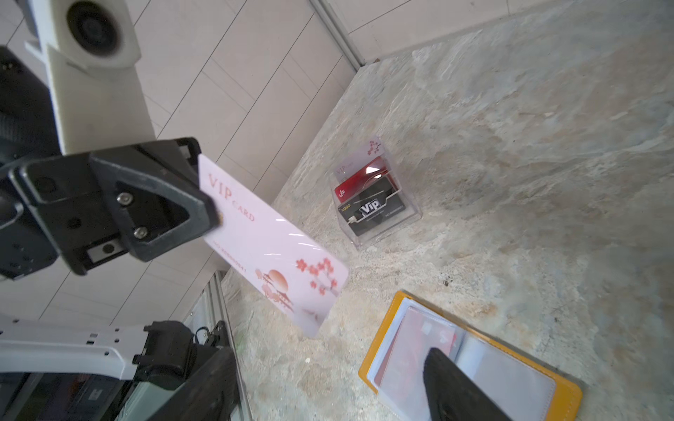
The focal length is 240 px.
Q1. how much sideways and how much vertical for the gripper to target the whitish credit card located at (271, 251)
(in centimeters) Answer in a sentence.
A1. You'd go 2.4 cm left and 2.9 cm up.

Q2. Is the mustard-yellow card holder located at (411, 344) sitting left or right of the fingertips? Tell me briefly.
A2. Going by the photo, right.

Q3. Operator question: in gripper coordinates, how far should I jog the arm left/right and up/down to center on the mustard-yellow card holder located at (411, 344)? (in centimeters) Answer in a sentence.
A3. Move 9.1 cm right and 12.5 cm down.

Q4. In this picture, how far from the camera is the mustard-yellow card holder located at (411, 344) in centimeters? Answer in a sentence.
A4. The depth is 24.5 cm.

